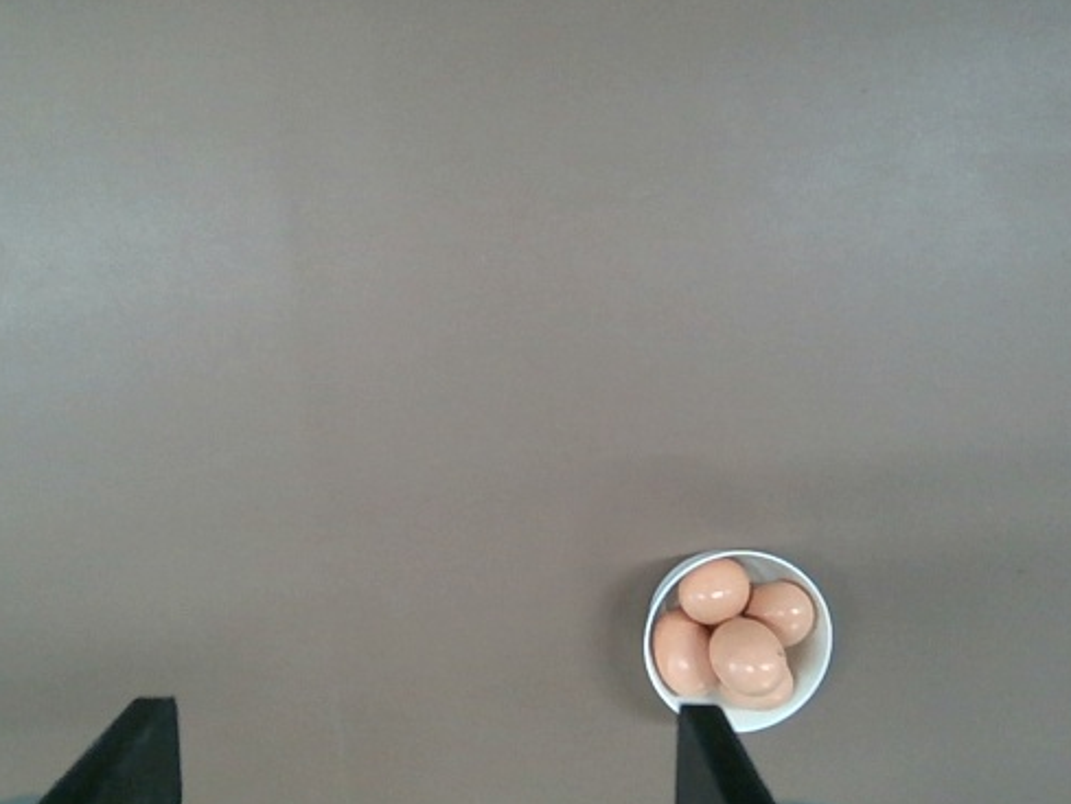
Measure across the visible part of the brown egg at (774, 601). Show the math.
True size ≈ 4.2 cm
Opposite edges: (755, 587), (810, 629)
Apparent size = √((810 − 755)² + (629 − 587)²) = 69 px
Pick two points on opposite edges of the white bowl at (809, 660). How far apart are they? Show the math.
True size ≈ 11.6 cm
Opposite edges: (649, 608), (826, 666)
Apparent size = √((826 − 649)² + (666 − 608)²) = 186 px
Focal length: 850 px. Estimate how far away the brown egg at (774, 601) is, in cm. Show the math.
Depth = focal length × true size ÷ apparent size = 850 × 4.2 ÷ 69 = 51.7 cm
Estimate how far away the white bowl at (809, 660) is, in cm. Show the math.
Depth = focal length × true size ÷ apparent size = 850 × 11.6 ÷ 186 = 53.0 cm
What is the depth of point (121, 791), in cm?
12.6
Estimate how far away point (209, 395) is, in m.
0.56
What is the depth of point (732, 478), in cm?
56.3
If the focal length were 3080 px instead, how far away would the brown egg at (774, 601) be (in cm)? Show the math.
Depth = focal length × true size ÷ apparent size = 3080 × 4.2 ÷ 69 = 187.5 cm
